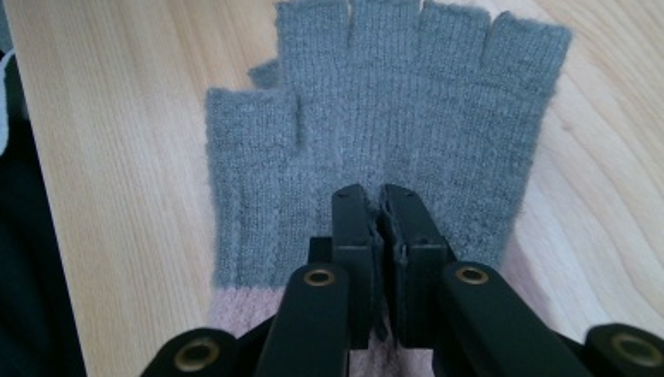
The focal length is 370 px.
Where along the depth axis is the surface at [6, 67], counting from the camera? Use a full sentence. The surface at [6, 67] lies at roughly 200 mm from the camera.
is the camera less than 60 mm away from the grey fingerless glove @ [406, 93] No.
Is the surface at [310, 135] more than 60 mm from where the picture was taken? Yes.
How far is the surface at [508, 76] from me, looking through this camera? Use a full sentence. The depth at the surface at [508, 76] is 99 mm.
